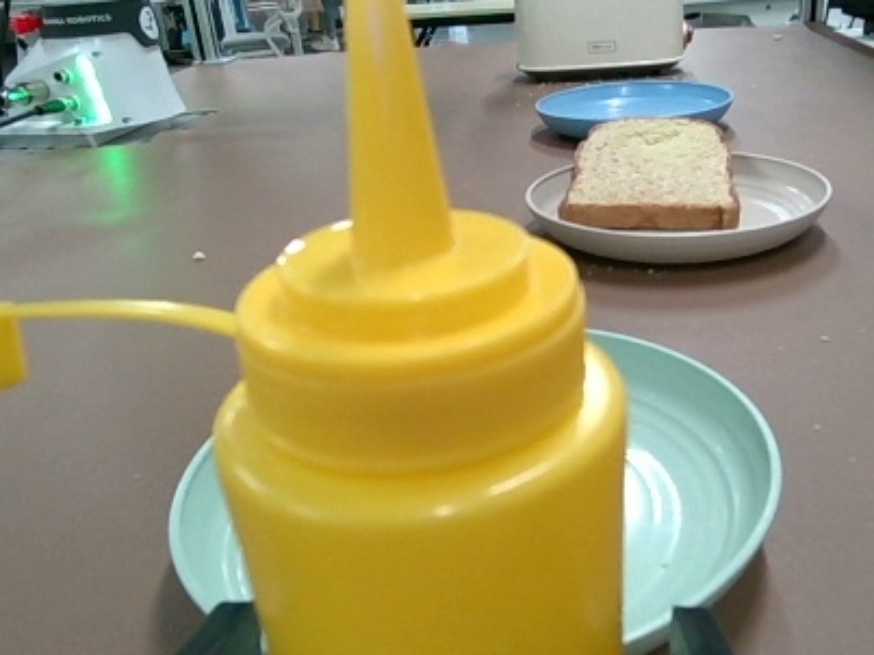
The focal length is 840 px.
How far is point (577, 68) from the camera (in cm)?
114.5
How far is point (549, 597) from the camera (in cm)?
8.6
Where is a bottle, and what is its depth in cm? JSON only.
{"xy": [419, 432], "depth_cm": 7.7}
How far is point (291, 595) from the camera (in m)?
0.087
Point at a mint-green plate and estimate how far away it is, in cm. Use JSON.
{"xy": [703, 467], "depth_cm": 29.5}
